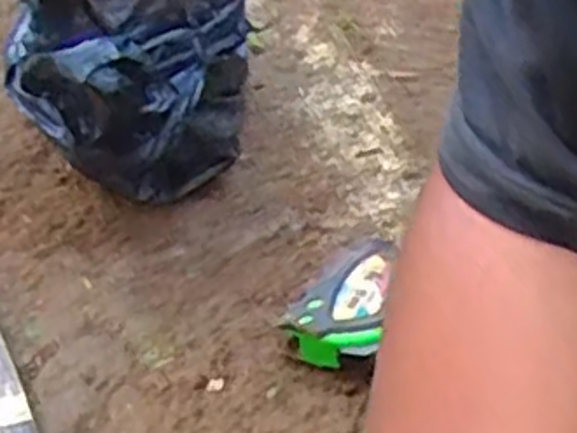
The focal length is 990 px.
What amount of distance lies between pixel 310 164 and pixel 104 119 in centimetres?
17.7

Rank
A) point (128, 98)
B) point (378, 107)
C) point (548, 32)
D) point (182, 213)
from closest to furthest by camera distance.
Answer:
point (548, 32), point (128, 98), point (182, 213), point (378, 107)

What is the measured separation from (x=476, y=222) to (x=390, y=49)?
20.35 inches

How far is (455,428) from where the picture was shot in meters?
0.304

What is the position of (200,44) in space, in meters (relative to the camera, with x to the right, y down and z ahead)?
(-0.055, -0.107, 0.617)

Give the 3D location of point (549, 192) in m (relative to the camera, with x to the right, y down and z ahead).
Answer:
(0.075, -0.007, 0.282)

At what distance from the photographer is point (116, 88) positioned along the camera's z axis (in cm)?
56.8

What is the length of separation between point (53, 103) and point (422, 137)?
0.268m

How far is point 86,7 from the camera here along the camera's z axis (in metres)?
0.705

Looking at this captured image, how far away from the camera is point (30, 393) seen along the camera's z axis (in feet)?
1.859

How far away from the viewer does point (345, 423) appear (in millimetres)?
556

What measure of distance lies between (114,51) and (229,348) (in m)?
0.184

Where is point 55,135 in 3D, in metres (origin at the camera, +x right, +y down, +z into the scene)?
(-0.136, -0.048, 0.588)

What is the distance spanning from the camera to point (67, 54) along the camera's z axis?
0.554 m

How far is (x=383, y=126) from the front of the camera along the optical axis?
28.71 inches

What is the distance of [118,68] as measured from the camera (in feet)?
1.864

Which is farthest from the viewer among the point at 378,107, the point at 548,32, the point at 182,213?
the point at 378,107

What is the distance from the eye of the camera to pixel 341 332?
55.5 centimetres

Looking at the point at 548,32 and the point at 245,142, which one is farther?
the point at 245,142

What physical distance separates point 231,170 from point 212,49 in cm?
9.1

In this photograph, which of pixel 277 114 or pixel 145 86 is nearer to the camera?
pixel 145 86

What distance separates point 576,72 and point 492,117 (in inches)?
1.44

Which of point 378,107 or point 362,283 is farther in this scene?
point 378,107
